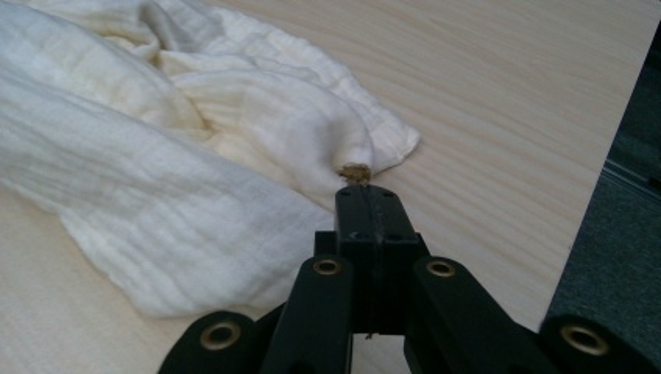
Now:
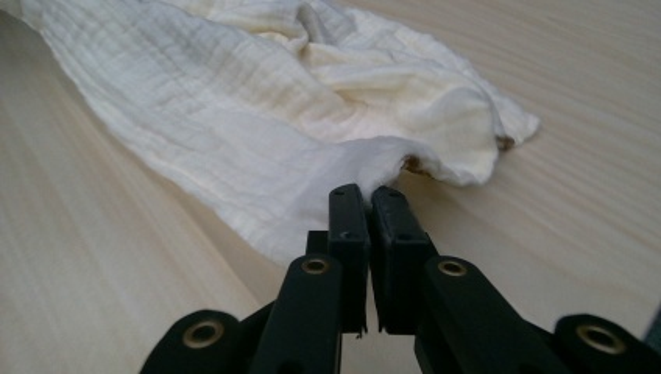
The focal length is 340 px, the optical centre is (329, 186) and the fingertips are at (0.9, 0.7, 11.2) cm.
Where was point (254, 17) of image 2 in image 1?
[84, 18]
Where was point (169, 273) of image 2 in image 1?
out of view
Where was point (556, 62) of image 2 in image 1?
[439, 69]
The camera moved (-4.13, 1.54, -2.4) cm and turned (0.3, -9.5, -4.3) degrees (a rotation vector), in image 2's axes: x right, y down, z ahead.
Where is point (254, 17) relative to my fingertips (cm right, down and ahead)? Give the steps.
Match in image 1: (84, 18)
Lens distortion: small
With the camera's turn undone = (84, 18) rotated by (-0.3, 9.5, 4.3) degrees = (173, 21)
Disparity in x = 173 − 254 = -81 px
Pixels from centre = 173 − 329 = -156 px
Depth = (focal length × move right − pixels from centre × move ahead) / disparity = (340 × (-4.13) − (-156) × (-2.4)) / (-81) = (-1404.2 − 374.4) / (-81) = -1778.6 / (-81) = 22.0 cm
Right of the camera = (x − centre x) × depth / focal length = (254 − 329) × 22.0 / 340 = -4.9 cm
Down from the camera = (y − centre y) × depth / focal length = (17 − 186) × 22.0 / 340 = -10.9 cm
From the fingertips = (right, down, depth) − fingertips = (-4.9, -10.9, 22.0) − (0.9, 0.7, 11.2) = (-5.8, -11.6, 10.8) cm
Would the fingertips close on that exact spot? no
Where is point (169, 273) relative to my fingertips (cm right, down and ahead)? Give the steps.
Match in image 1: out of view, so can't triangulate
Depth by eye ≈ 15.5 cm
Right of the camera = (x − centre x) × depth / focal length = (169 − 329) × 15.5 / 340 = -7.3 cm
Down from the camera = (y − centre y) × depth / focal length = (273 − 186) × 15.5 / 340 = 4.0 cm
From the fingertips = (right, down, depth) − fingertips = (-7.3, 4.0, 15.5) − (0.9, 0.7, 11.2) = (-8.2, 3.3, 4.3) cm
Would the fingertips close on that exact spot? no
